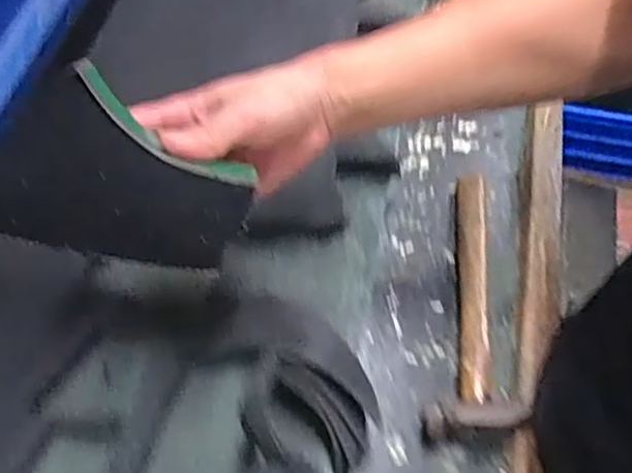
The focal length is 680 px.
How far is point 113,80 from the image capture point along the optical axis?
0.68 m

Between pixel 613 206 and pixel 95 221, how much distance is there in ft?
5.65

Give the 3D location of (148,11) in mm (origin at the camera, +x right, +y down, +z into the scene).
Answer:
(-164, -219, 662)

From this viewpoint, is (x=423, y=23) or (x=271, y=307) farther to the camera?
(x=271, y=307)

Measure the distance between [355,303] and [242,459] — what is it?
0.15m

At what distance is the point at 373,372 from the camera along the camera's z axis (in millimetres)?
512

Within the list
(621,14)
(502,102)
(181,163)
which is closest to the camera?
(181,163)

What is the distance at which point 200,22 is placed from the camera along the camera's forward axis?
0.68m

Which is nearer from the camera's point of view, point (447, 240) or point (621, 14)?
point (621, 14)

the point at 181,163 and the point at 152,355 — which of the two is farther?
the point at 152,355

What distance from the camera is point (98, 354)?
1.509 ft

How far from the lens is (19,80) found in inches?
18.60

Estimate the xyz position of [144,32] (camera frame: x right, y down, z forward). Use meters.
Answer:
(-0.171, -0.202, 0.671)

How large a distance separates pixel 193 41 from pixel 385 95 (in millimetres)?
312

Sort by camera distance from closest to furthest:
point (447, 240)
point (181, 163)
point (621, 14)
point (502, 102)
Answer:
point (181, 163) → point (621, 14) → point (502, 102) → point (447, 240)

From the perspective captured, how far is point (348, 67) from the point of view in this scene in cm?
44.2

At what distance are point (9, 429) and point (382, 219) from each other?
1.093 ft

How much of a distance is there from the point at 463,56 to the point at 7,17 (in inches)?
12.06

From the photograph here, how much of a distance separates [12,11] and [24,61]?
0.03 m

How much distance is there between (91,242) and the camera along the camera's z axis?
1.264ft

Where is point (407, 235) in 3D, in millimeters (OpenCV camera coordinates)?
(76, 0, 594)

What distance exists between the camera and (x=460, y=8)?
447 millimetres

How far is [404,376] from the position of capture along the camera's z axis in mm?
517
